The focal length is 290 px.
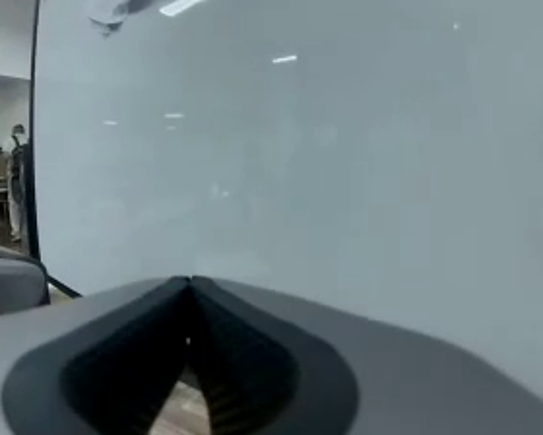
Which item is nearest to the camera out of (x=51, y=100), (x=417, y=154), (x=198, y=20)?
(x=417, y=154)

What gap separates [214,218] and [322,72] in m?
0.199

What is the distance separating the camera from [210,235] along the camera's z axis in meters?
0.351

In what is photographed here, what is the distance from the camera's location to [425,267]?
0.874 feet

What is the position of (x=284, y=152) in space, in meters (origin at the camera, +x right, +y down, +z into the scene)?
(0.014, -0.064, 0.295)

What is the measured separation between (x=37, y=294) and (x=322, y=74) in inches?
10.92

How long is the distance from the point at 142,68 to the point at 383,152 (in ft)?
1.073

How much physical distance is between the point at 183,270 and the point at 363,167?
250 millimetres

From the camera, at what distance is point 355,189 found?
0.276 metres

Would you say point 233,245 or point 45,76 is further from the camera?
point 45,76

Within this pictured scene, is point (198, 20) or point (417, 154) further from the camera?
point (198, 20)

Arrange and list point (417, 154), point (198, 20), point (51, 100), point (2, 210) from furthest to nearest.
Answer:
point (2, 210) → point (51, 100) → point (198, 20) → point (417, 154)

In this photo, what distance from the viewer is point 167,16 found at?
31.1 cm

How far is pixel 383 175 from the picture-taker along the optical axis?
264mm

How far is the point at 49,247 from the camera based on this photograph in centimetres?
54.5

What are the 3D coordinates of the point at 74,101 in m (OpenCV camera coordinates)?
(-0.359, -0.201, 0.427)

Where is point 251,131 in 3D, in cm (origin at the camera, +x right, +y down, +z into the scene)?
(-1.9, -9.0, 30.3)

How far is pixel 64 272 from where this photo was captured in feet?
1.723

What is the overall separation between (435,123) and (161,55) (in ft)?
1.078

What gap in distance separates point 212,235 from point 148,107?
0.195 meters

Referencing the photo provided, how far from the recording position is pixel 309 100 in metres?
0.272

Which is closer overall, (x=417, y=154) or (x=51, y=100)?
(x=417, y=154)

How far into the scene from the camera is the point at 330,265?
300mm
